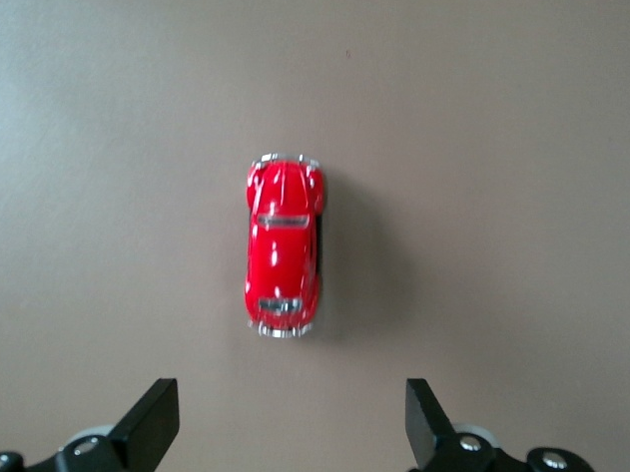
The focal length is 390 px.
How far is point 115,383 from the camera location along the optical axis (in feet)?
0.836

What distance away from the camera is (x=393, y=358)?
0.262 metres

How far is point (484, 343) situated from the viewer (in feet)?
0.865

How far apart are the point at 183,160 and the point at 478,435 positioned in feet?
0.725

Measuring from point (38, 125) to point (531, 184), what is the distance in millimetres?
324

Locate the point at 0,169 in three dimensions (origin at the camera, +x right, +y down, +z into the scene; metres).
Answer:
(-0.200, -0.042, 0.245)

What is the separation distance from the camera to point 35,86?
24.4 centimetres

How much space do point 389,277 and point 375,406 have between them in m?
0.090

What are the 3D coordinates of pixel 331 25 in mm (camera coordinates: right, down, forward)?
(11, -136, 250)

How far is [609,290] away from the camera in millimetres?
265

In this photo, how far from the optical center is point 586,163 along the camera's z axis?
260 millimetres

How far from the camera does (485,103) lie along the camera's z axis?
25.6 cm

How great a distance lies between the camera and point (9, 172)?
0.805 ft

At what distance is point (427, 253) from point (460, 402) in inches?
4.22

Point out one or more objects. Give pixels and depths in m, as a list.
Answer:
- red beetle toy (283, 244): 0.208 m
